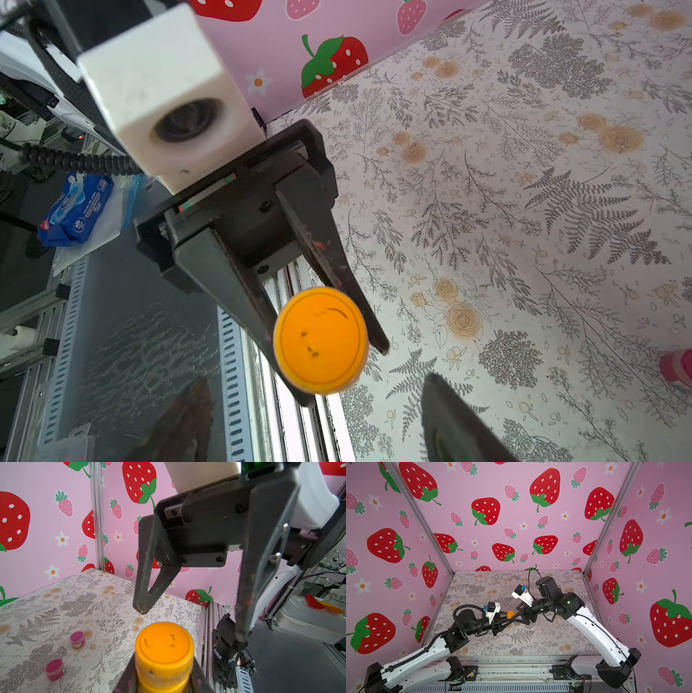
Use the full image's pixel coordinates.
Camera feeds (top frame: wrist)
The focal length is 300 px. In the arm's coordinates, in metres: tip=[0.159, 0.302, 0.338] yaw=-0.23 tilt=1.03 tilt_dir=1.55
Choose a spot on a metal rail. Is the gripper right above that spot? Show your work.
Metal rail: pixel (289, 425)
Where the gripper would land: (318, 396)
Error right in the picture ~ -0.154 m
Error up in the picture ~ -0.018 m
Picture right, in the arm's axes = (cos(yaw), sin(yaw)) = (cos(-0.23), sin(-0.23)) = (0.974, -0.228)
Picture up, in the arm's axes = (-sin(yaw), cos(yaw)) = (0.228, 0.974)
Move = error right * picture right + error up * picture up = -0.154 * (0.974, -0.228) + (-0.018) * (0.228, 0.974) = (-0.154, 0.018) m
Target = tip + move = (0.159, 0.302) + (-0.154, 0.018) = (0.005, 0.320) m
Length of the move = sqrt((-0.154)**2 + 0.018**2) = 0.155 m
Lined up (within 0.02 m)? 0.155 >= 0.02, so no
